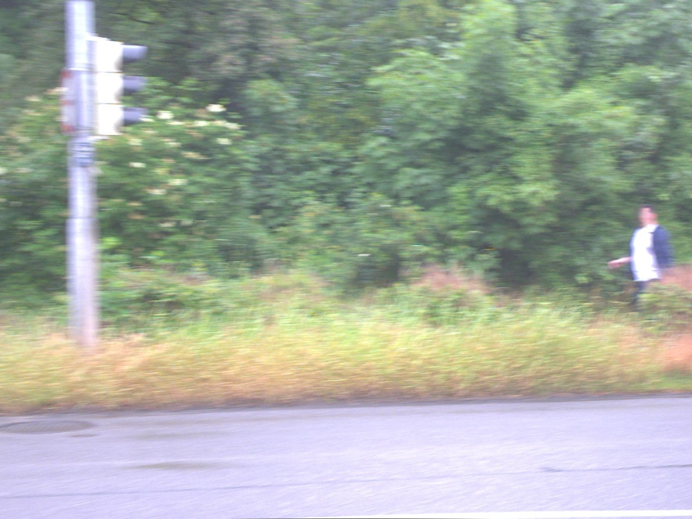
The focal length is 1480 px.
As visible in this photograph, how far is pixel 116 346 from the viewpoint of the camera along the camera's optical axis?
13256mm

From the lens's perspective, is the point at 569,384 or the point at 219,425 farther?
the point at 569,384

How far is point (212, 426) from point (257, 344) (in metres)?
1.02

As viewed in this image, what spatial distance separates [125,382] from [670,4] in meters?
13.3

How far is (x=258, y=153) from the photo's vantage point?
21455 millimetres

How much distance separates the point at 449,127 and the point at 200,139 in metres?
3.57

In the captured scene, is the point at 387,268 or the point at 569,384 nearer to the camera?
the point at 569,384

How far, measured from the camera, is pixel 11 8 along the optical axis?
48546 millimetres

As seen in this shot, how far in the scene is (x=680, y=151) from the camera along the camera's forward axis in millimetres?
21959

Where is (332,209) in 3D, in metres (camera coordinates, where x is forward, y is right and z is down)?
(20.56, -0.19, -0.69)

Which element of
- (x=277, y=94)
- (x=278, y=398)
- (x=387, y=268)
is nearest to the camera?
(x=278, y=398)

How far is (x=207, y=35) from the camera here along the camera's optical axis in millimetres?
25650

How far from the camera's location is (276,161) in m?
22.7

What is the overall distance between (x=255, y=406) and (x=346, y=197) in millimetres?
10617

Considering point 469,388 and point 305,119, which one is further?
point 305,119

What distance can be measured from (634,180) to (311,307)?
7598 millimetres

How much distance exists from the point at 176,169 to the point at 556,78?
5.45 m

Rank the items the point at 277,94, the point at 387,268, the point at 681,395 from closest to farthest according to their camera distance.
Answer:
the point at 681,395 → the point at 387,268 → the point at 277,94

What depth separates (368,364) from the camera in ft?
42.9

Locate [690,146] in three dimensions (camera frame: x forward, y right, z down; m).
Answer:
(21.94, 5.10, -1.67)

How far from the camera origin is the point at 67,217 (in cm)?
2121

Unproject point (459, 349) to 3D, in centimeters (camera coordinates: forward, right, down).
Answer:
(1339, 102, 81)

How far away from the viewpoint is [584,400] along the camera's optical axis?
44.1ft
